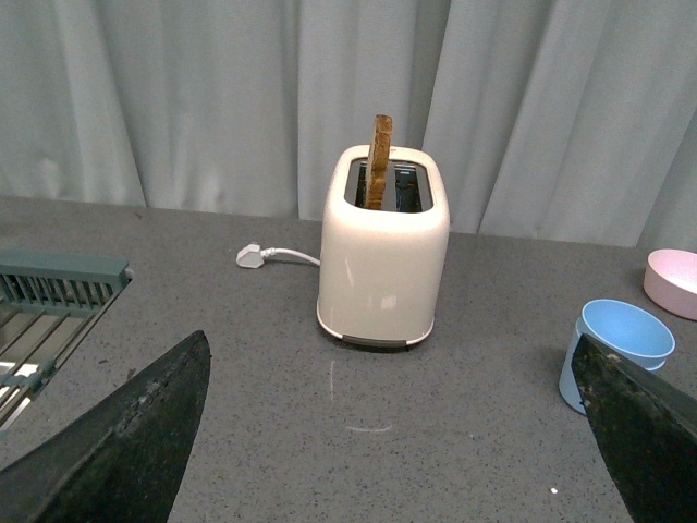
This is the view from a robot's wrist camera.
Question: From the camera, how far is the green rack located at (49, 289)? (Unit: inches)
Answer: Estimated at 24.0 inches.

Question: Tell me how far into the scene the point at (115, 32) sits, measured from the camera. (Unit: inches)
Answer: Its depth is about 24.2 inches.

Question: Determine whether the point at (212, 194) is located at a distance greater than 60 inches from the camera.
Answer: No.

Question: Depth-wise, the point at (487, 361) or the point at (579, 146): which comes first?
Answer: The closer one is the point at (487, 361).

